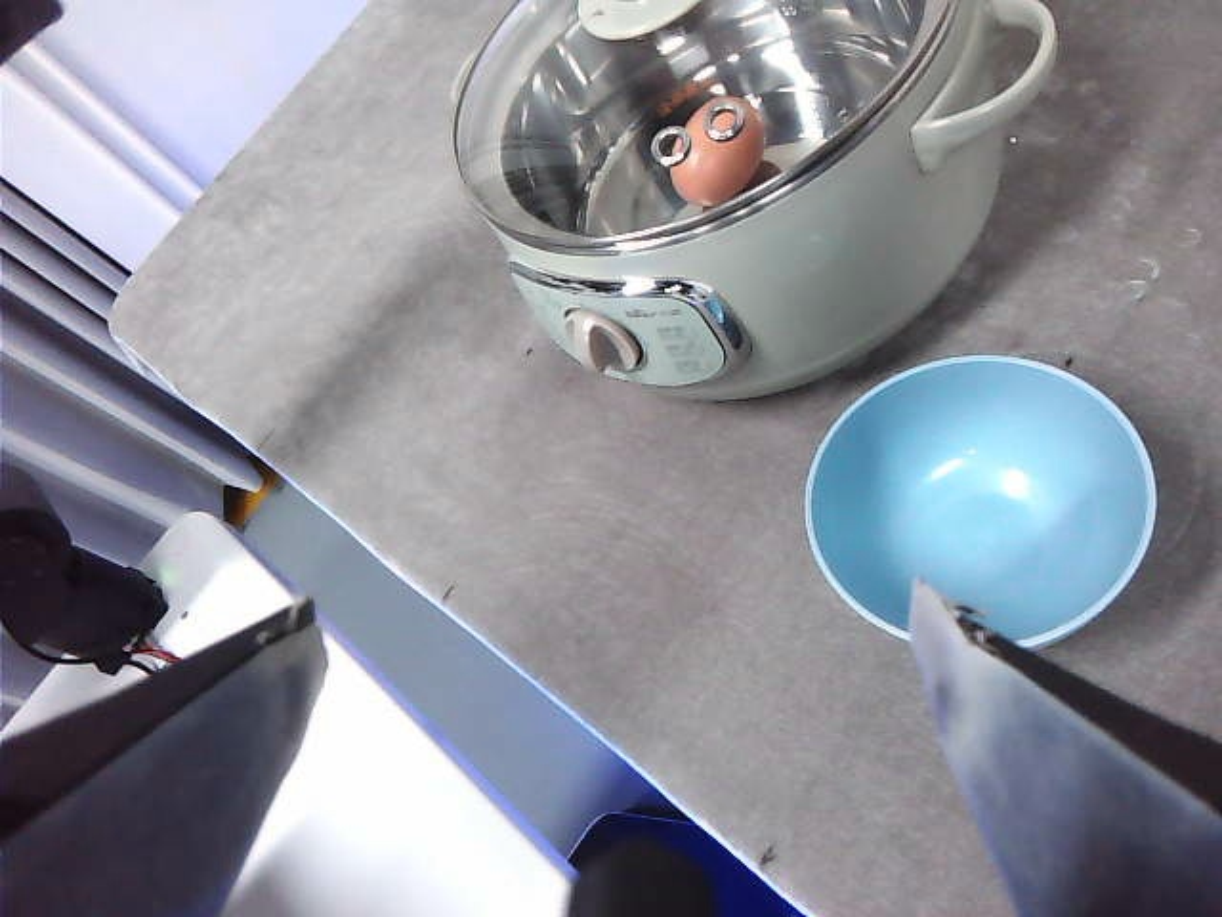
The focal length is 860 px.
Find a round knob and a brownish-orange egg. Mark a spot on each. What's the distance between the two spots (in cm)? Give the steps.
Round knob: pixel (604, 344), depth ~ 38.7 cm
Brownish-orange egg: pixel (722, 157), depth ~ 42.0 cm
Gap in the image plane ~ 11.1 cm
Depth gap = 42.0 - 38.7 = 3.3 cm
Straight-line distance = sqrt(gap in the image plane**2 + depth gap**2) = sqrt(11.1**2 + 3.3**2) = 11.6 cm
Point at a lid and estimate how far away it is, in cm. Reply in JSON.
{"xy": [569, 123], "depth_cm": 46.9}
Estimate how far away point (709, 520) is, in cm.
42.3
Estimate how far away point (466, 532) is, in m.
0.485
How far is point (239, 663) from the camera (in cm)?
10.4
